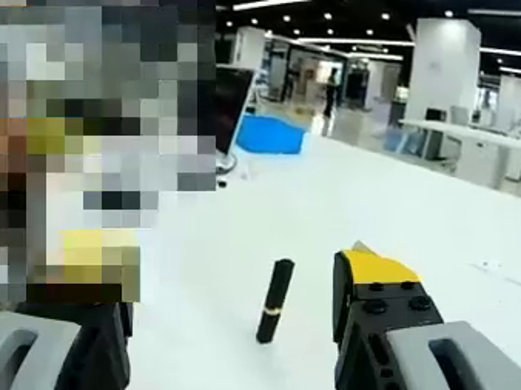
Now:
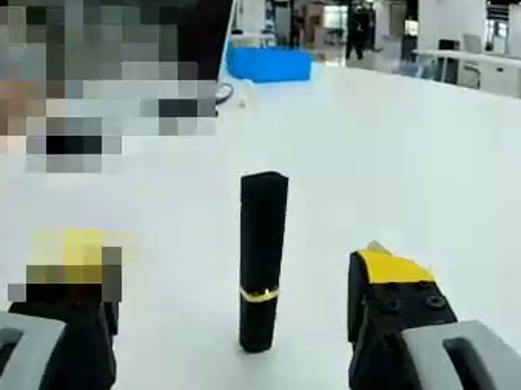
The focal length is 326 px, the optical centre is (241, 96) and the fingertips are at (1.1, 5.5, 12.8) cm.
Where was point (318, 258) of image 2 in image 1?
[311, 308]
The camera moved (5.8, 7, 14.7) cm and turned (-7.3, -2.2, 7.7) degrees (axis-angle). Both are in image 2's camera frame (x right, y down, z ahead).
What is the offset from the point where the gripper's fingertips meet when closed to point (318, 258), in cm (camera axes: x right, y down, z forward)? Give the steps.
Same point in image 1: (311, 308)
Lens distortion: too large to triangulate
Depth ≈ 20.8 cm
Right of the camera ≈ 5.5 cm
Down from the camera ≈ 11.6 cm
From the fingertips = (right, down, depth) - fingertips = (5.5, 11.6, 20.8) - (1.1, 5.5, 12.8) = (4.4, 6.1, 8.0) cm
Would the fingertips close on that exact spot? no
